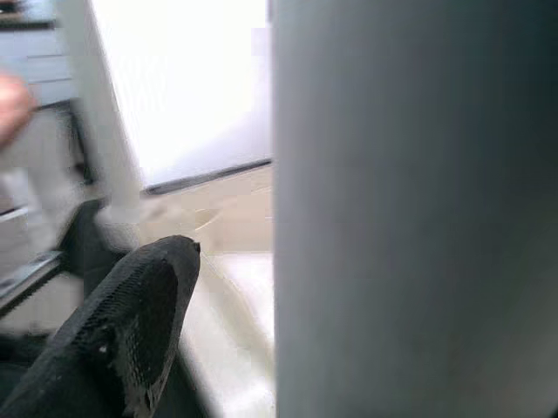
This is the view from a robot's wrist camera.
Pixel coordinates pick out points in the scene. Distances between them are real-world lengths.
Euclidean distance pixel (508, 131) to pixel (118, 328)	6.6 centimetres
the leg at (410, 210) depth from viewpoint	4.8 centimetres
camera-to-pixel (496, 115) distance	4.2 centimetres
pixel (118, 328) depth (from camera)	6.1 centimetres
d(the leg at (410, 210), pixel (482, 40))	3.2 centimetres
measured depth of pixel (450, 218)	4.7 centimetres
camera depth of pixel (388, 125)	4.7 centimetres
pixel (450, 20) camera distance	5.8 centimetres
